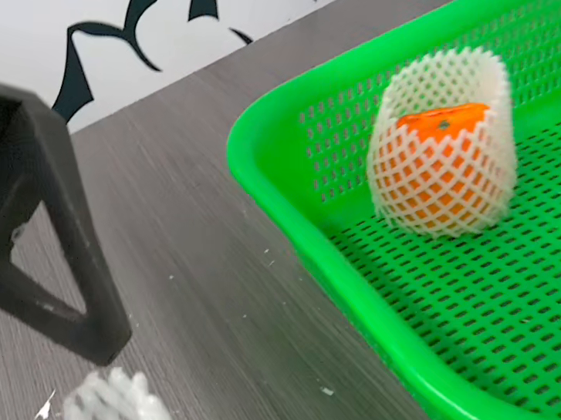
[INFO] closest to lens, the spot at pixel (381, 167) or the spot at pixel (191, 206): The spot at pixel (381, 167).
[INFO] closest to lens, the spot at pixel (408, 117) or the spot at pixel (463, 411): The spot at pixel (463, 411).
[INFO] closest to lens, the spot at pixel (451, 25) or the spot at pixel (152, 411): The spot at pixel (152, 411).
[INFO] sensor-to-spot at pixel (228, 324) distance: 34.2 cm.
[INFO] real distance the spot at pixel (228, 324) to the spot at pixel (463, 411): 18.1 cm.
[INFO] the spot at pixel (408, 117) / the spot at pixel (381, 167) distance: 3.2 cm.
